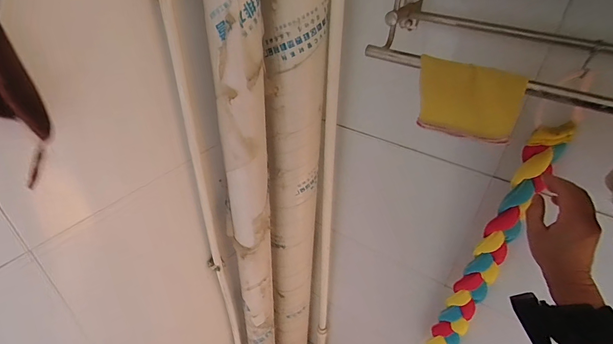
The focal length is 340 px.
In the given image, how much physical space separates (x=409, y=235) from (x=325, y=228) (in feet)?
0.62

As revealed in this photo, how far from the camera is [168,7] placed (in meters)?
0.42

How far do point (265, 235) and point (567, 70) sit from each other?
562mm

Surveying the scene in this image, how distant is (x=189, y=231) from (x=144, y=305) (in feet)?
0.71

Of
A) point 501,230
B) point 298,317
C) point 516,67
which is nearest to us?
point 516,67

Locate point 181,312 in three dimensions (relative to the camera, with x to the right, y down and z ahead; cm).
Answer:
(-33.8, 37.9, 92.4)

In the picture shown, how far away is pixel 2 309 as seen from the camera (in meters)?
0.65

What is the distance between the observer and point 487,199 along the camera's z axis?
23.34 inches

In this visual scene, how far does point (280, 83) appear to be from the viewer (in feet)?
1.82

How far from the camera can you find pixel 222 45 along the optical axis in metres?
0.45

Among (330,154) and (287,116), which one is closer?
(287,116)

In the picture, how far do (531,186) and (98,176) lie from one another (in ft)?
2.08

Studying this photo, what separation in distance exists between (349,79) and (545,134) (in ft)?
1.05

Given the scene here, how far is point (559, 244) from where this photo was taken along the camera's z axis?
38.9cm

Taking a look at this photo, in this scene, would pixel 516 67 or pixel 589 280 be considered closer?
pixel 589 280

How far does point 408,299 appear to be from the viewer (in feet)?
2.83

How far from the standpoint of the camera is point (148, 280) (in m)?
0.91

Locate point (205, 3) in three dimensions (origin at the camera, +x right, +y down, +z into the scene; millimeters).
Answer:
(-131, -219, 438)

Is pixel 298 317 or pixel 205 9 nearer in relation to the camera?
pixel 205 9

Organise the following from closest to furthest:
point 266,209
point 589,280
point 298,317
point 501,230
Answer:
point 589,280 < point 501,230 < point 266,209 < point 298,317

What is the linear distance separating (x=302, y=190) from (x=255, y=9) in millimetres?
365

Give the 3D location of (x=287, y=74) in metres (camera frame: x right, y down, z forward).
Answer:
(-0.030, -0.158, 0.547)

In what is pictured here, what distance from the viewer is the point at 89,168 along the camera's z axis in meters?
0.48
